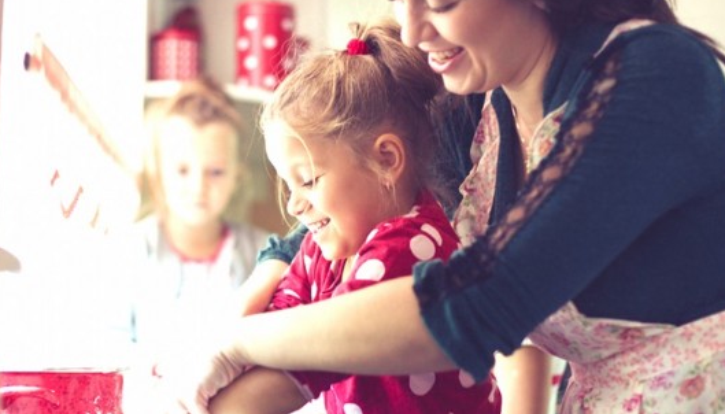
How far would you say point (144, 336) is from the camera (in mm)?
3173

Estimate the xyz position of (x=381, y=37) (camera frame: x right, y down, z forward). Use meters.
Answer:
(0.02, -0.19, 1.30)

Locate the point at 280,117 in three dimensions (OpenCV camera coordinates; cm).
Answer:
(-9, -10, 126)

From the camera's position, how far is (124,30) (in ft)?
8.03

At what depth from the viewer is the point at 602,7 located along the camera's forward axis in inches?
41.7

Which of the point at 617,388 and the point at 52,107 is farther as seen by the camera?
the point at 52,107

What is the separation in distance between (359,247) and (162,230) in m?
2.35

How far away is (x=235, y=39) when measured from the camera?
3904 millimetres

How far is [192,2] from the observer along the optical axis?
12.9 ft

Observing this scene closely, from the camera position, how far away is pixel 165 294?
339 cm

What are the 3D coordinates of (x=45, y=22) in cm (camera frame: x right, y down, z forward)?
(-42, -25, 157)

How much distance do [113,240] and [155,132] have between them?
0.89 m

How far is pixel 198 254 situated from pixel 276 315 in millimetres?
2600

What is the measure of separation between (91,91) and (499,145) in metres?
1.10

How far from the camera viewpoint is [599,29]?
3.41 ft

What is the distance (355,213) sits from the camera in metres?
1.21

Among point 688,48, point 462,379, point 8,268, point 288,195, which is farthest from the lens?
point 288,195

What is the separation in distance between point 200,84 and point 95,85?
4.05 ft

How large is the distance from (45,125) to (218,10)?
2532 mm

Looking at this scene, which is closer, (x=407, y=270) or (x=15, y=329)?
(x=407, y=270)

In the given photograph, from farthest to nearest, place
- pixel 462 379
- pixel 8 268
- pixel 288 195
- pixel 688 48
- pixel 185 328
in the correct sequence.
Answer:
pixel 185 328
pixel 288 195
pixel 462 379
pixel 688 48
pixel 8 268

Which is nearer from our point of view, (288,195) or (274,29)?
(288,195)

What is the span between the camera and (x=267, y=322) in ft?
3.02
